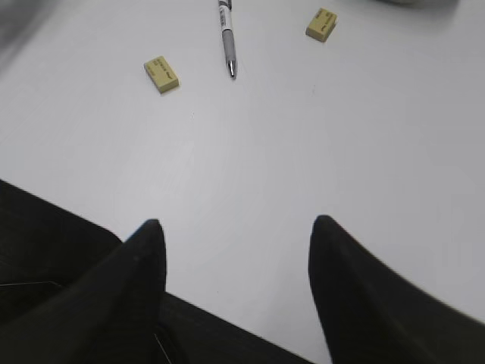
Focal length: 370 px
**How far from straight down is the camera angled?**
Approximately 20°

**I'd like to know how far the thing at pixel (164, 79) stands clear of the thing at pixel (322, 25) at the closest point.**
Approximately 5.8 inches

